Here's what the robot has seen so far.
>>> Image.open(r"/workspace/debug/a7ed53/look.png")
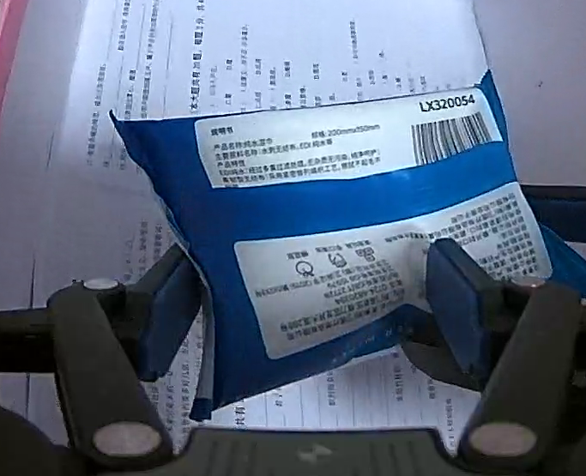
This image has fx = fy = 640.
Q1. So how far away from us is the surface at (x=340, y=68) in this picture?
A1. 282 mm

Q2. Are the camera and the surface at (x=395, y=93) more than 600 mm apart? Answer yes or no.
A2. No

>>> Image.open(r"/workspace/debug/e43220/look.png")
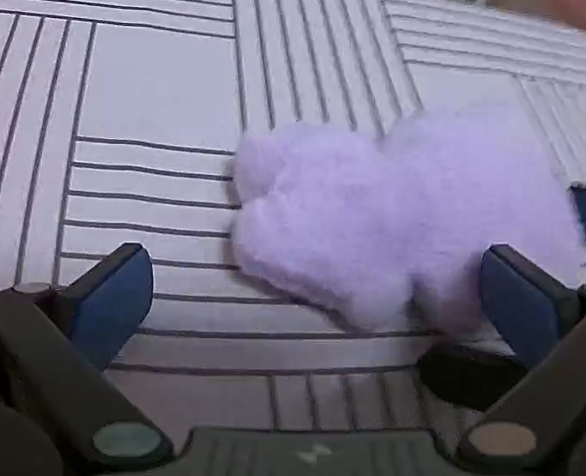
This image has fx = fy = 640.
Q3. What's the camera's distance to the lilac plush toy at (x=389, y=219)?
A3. 160 mm

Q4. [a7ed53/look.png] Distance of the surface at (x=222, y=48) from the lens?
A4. 271 mm

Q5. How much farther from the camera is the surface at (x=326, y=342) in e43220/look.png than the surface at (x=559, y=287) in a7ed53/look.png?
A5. 65 mm

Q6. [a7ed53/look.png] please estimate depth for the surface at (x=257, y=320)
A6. 150 mm

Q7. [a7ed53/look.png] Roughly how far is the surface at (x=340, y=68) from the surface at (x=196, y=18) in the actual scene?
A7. 69 mm

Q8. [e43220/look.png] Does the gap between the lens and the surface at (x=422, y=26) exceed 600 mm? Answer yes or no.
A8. No

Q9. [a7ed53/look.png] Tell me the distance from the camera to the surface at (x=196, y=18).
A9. 273 mm

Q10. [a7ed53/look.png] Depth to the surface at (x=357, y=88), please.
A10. 280 mm

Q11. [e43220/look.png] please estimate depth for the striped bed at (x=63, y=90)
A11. 200 mm

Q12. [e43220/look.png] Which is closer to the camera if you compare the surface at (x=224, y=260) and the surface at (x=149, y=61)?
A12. The surface at (x=224, y=260)

